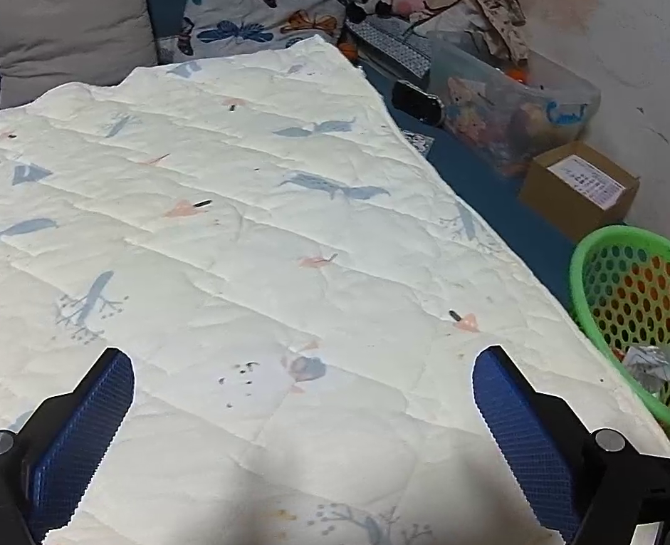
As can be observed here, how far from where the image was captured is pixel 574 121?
3.030 feet

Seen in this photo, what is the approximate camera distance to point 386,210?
353 millimetres

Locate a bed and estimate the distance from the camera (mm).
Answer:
(487, 188), 953 mm

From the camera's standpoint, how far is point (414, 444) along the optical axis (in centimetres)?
21.7

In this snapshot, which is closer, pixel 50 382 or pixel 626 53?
pixel 50 382

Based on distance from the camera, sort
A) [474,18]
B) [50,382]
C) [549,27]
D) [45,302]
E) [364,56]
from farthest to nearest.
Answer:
[364,56] > [474,18] > [549,27] > [45,302] > [50,382]

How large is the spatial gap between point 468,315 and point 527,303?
0.166 feet

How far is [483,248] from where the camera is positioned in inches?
13.01

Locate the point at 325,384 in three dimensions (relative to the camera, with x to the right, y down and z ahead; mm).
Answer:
(-5, 62, 238)

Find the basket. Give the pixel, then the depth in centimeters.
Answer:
[651, 309], 46.8 centimeters

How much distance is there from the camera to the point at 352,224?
0.34 m

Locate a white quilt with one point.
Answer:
[174,259]

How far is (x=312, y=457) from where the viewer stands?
0.21 m

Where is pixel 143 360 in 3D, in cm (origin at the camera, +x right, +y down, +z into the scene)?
(-10.9, 5.3, 23.3)

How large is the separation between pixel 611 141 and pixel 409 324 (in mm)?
1000

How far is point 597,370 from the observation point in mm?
255

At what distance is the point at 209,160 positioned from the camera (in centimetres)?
38.4

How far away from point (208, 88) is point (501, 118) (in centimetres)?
72.5

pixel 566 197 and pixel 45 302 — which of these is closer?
pixel 45 302

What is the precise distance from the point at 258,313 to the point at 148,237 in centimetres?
11.0
